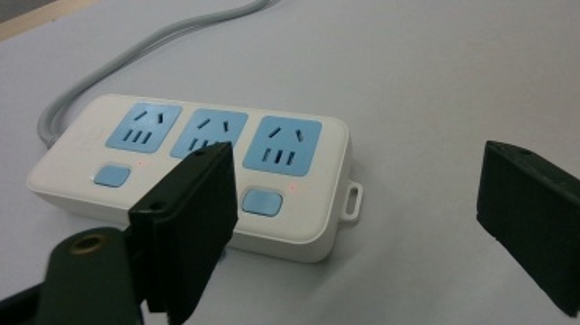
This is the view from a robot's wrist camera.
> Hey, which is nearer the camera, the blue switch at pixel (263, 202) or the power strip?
the blue switch
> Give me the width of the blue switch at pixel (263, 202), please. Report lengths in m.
0.011 metres
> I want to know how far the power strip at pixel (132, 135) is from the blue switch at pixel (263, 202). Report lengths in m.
0.093 metres
